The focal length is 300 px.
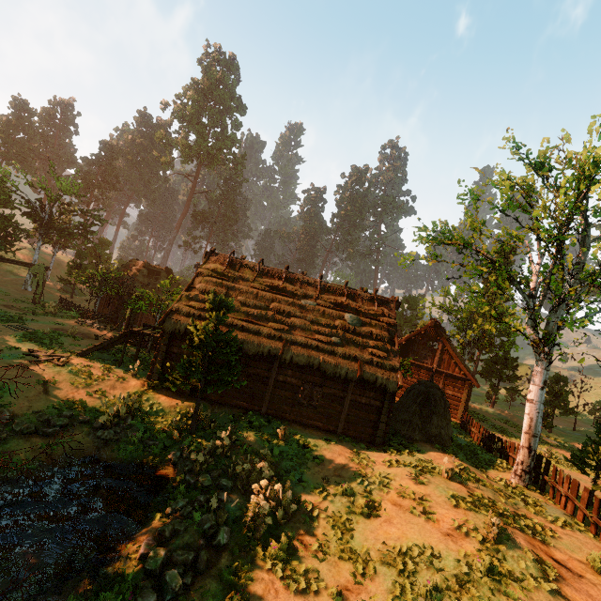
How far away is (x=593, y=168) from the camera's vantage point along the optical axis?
10539mm

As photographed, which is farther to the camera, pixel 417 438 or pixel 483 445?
pixel 483 445

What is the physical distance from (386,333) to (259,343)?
7.20m

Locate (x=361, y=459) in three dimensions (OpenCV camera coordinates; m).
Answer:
(2.57, 6.74, 12.73)

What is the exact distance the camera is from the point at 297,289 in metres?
18.3

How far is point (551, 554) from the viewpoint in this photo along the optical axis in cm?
844

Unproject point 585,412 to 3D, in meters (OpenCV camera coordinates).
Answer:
(44.70, 17.60, 47.12)

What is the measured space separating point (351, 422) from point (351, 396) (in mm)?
1287

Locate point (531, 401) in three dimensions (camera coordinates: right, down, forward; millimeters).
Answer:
(10159, 4449, 13242)

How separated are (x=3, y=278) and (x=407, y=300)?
5768 cm

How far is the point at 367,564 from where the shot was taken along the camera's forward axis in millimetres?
8008

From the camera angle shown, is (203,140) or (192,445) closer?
(192,445)

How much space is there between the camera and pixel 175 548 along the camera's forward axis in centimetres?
762

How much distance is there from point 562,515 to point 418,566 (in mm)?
7094

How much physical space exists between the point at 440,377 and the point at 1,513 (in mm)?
27928

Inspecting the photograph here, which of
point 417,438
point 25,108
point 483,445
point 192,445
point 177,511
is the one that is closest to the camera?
point 177,511

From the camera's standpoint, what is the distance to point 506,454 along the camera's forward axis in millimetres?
16297

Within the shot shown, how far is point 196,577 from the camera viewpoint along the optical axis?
725 cm

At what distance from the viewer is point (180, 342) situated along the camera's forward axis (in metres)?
15.5

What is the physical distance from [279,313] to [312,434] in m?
6.48

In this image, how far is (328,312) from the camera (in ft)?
57.2

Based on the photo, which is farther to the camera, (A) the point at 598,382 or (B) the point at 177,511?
(A) the point at 598,382

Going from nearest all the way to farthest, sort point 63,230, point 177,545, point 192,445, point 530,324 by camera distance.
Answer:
point 177,545, point 192,445, point 530,324, point 63,230
